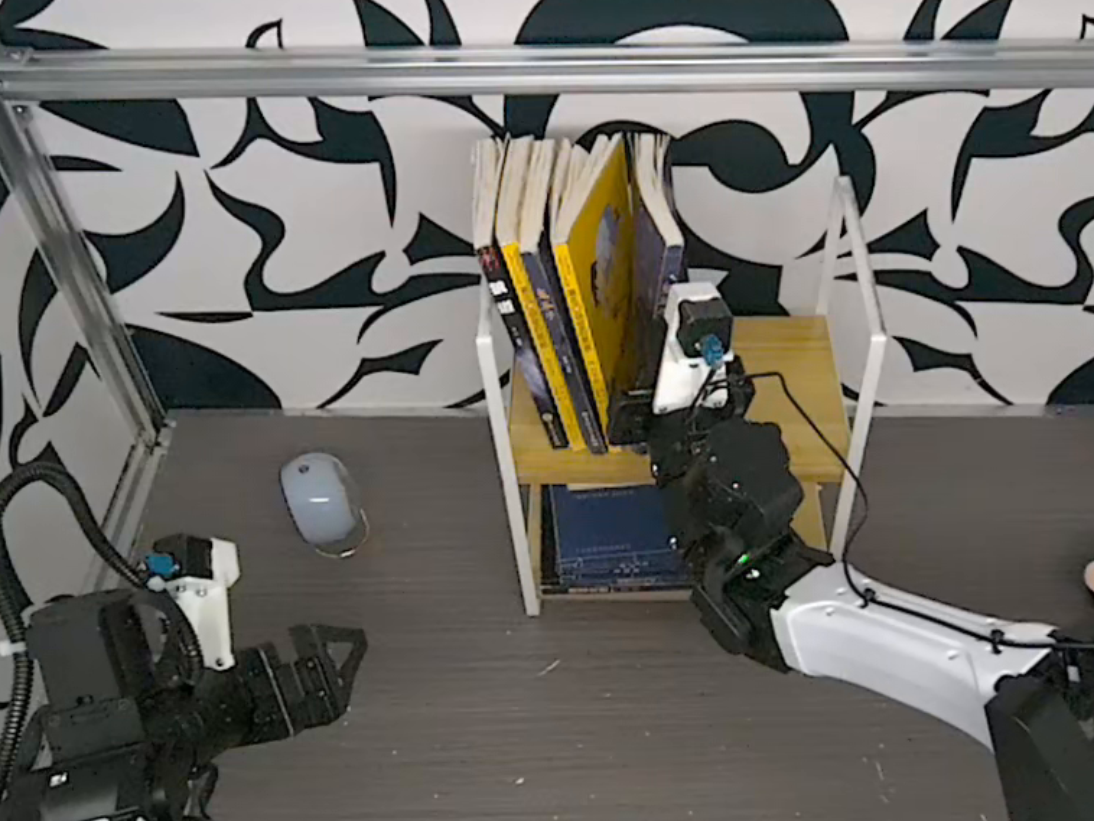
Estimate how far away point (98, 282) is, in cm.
113.6
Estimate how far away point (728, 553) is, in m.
0.70
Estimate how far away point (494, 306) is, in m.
0.81
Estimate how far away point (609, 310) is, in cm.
88.1
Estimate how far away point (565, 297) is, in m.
0.80
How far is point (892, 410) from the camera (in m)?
1.28
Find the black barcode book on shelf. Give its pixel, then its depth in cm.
(498, 267), 78.3 cm
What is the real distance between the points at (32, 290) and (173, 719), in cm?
59.6
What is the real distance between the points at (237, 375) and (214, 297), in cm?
10.9
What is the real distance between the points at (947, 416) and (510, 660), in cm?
58.2
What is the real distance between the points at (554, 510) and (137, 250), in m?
0.51
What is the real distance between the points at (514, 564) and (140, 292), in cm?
52.1
